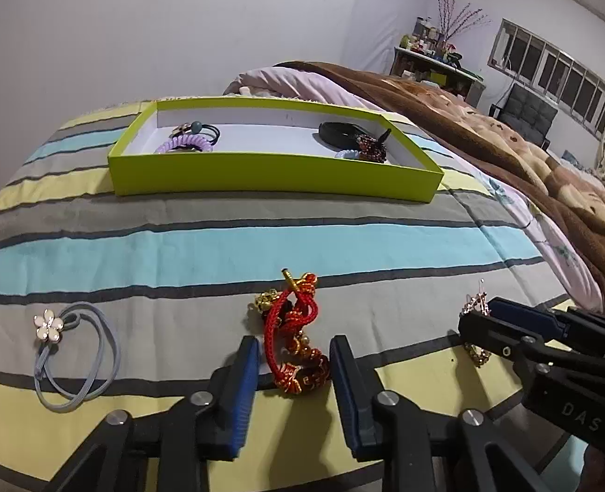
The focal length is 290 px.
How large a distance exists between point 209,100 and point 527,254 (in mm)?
389

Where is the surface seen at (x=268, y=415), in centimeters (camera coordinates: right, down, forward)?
(-1.4, 7.0, 10.4)

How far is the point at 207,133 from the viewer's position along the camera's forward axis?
0.922 feet

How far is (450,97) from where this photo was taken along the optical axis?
131.4 cm

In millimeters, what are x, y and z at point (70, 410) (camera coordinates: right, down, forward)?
(-104, 71, 80)

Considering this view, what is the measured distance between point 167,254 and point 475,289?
0.695 ft

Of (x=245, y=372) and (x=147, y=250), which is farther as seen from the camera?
(x=147, y=250)

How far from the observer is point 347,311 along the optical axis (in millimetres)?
151

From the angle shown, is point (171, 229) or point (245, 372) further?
point (171, 229)

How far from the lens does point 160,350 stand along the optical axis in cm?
11.5

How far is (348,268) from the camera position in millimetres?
174

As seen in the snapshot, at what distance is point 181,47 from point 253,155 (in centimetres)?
121.8

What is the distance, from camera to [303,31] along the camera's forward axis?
4.294ft

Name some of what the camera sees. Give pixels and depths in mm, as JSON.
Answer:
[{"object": "white flower", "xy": [76, 354], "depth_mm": 100}, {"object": "lime-green box", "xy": [271, 173], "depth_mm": 205}, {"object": "red knotted charm", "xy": [294, 317], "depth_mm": 125}, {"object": "brown blanket", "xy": [532, 167], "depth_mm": 610}]

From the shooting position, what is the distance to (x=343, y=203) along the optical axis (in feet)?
0.73

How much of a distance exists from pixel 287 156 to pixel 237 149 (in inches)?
3.46

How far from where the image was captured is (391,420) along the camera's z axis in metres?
0.07

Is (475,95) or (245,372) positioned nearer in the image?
(245,372)
